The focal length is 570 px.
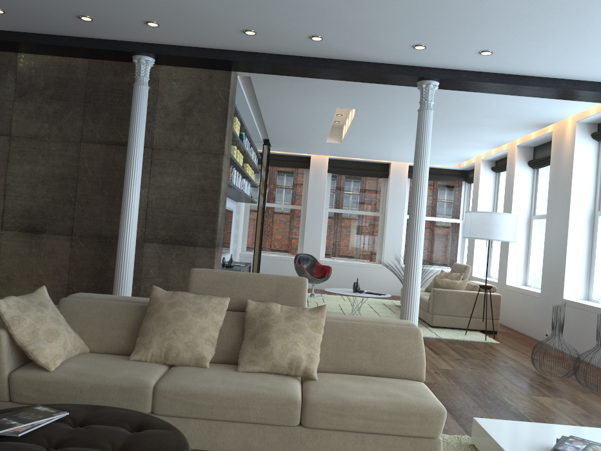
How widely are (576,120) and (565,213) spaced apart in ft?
3.99

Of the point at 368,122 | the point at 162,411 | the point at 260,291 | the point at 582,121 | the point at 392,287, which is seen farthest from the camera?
the point at 392,287

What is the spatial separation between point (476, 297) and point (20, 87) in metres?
6.52

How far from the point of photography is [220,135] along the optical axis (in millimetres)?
6116

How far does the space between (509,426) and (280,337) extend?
1.48 meters

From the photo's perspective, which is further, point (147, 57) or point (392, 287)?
point (392, 287)

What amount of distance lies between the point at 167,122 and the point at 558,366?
16.6 feet

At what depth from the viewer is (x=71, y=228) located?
6.09m

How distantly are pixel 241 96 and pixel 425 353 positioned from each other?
4049mm

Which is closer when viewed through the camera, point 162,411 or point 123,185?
point 162,411

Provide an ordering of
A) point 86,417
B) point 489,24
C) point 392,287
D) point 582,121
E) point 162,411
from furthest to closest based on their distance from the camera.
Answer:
point 392,287
point 582,121
point 489,24
point 162,411
point 86,417

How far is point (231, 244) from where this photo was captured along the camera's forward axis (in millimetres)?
11030

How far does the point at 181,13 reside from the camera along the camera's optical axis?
15.8 feet

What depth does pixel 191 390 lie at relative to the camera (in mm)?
3033

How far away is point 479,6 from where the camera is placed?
4172 mm

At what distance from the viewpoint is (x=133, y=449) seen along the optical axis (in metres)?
2.21

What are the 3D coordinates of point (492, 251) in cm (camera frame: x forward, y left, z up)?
(1125, -379, -51)

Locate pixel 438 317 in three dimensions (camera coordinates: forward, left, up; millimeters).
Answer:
(8368, -2011, -1347)

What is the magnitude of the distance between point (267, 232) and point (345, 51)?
26.5 feet

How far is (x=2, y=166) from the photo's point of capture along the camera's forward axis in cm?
610

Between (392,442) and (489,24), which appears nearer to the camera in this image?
(392,442)

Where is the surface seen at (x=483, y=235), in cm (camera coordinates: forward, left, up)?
(756, -242, -13)

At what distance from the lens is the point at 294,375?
343cm
